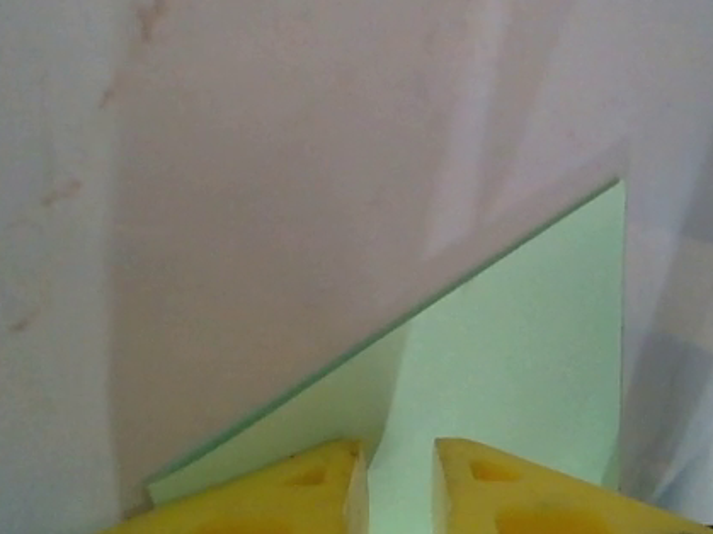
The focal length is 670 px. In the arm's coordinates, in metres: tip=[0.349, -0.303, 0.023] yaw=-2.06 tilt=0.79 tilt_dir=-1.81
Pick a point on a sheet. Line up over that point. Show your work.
Sheet: pixel (521, 344)
Going straight down, the gripper lands at: (374, 459)
Offset right in the image: about 0.035 m
Offset up in the image: about 0.006 m
Image right, in the arm's axes = (cos(yaw), sin(yaw)) = (cos(-2.06), sin(-2.06)) = (-0.470, -0.883)
Image up, in the arm's axes = (-sin(yaw), cos(yaw)) = (0.883, -0.470)
Move = offset right * image right + offset up * image up = 0.035 * (-0.470, -0.883) + 0.006 * (0.883, -0.470) = (-0.011, -0.034) m
New position = tip + move = (0.349, -0.303) + (-0.011, -0.034) = (0.338, -0.337) m
Distance to move = sqrt((-0.011)^2 + (-0.034)^2) = 0.036 m
Lined up to begin with (within 0.02 m)? 0.036 >= 0.02, so no
